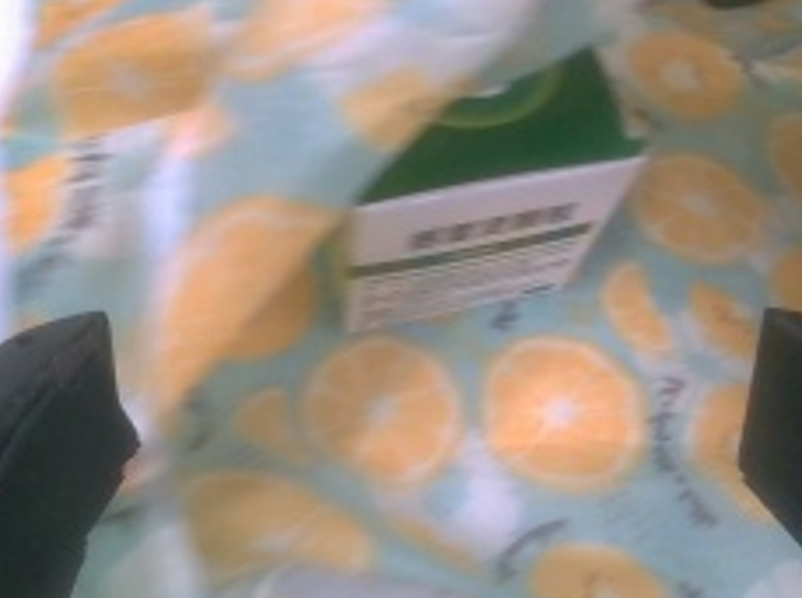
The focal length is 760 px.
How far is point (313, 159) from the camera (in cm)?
15.0
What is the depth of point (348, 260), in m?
0.200
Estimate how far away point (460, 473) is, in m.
0.225
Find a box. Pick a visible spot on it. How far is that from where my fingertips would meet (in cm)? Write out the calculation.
Where the fingertips would meet: at (422, 351), depth ≈ 11.4 cm
Box: at (478, 222), depth ≈ 19.8 cm
Forward = object depth − fingertip depth = 19.8 − 11.4 = 8.4 cm
Right of the fingertips ≈ 2.2 cm
Down from the fingertips ≈ -2.8 cm
Straight-line distance = √(forward² + right² + down²) = √(8.4² + 2.2² + (-2.8)²) = 9.1 cm
